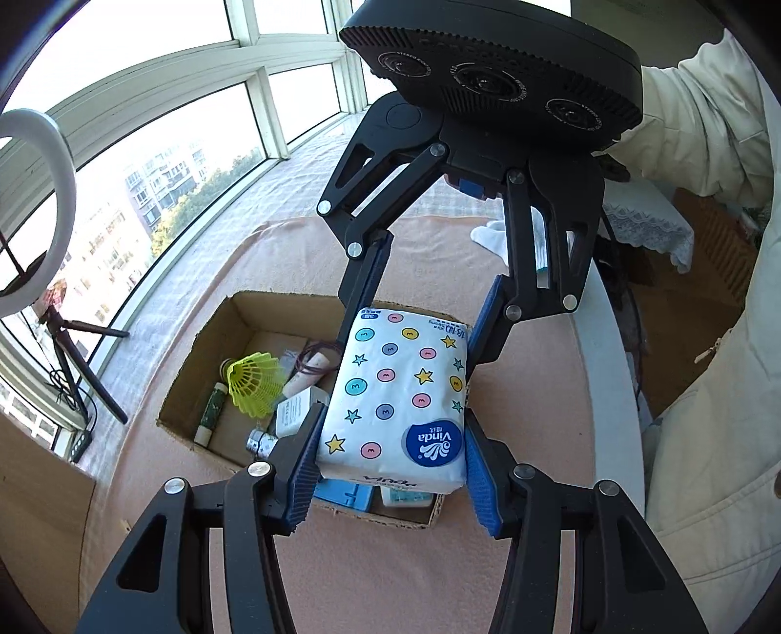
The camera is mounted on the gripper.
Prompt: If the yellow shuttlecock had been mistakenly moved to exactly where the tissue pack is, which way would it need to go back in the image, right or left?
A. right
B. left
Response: B

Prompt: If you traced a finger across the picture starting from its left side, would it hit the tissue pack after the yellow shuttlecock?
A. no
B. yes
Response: B

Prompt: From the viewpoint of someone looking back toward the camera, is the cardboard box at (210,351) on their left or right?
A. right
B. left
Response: A

